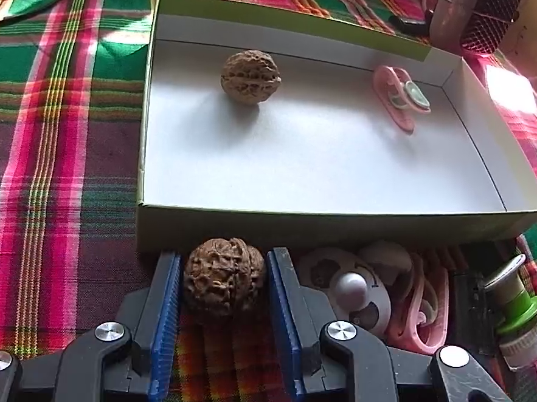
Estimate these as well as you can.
How wide do my fingers need to spread to hold the walnut located at x=251, y=76? Answer in a sentence. Answer: I'd say 1.2 inches.
